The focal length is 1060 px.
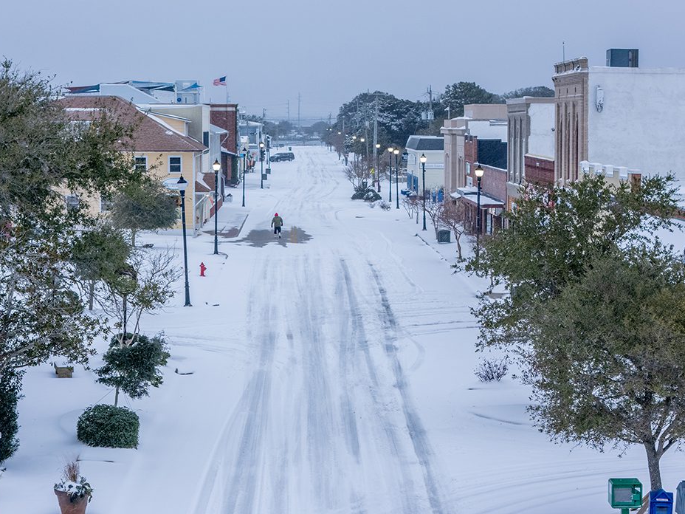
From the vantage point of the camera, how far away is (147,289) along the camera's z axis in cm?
2567

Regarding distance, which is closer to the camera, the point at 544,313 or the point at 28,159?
the point at 544,313

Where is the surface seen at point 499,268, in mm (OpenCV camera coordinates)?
(3414, 249, 23267)

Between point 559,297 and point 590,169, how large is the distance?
52.4 ft

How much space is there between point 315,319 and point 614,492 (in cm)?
1997

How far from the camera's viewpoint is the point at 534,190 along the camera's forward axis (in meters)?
26.7

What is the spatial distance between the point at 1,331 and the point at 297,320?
1579cm

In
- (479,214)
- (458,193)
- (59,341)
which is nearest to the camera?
(59,341)

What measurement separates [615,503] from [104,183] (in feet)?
50.7

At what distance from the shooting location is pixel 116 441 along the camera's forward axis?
21.2 metres

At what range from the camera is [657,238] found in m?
21.6

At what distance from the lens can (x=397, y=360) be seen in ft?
98.4

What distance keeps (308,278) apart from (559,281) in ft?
69.9

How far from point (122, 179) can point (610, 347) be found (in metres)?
14.7

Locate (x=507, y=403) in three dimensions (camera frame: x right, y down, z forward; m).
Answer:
(3.98, 3.53, 25.78)

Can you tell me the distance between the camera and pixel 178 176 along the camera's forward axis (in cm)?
5984

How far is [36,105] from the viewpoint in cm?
2558

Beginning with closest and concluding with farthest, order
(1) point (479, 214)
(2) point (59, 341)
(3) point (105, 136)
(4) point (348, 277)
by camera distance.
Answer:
(2) point (59, 341) < (3) point (105, 136) < (4) point (348, 277) < (1) point (479, 214)

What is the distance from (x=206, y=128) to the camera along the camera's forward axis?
69419mm

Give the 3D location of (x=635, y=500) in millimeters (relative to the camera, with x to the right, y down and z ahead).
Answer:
(4513, 3743, 16496)

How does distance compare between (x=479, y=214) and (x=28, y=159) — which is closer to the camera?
(x=28, y=159)

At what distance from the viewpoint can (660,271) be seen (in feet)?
58.6

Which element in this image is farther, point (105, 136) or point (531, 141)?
point (531, 141)
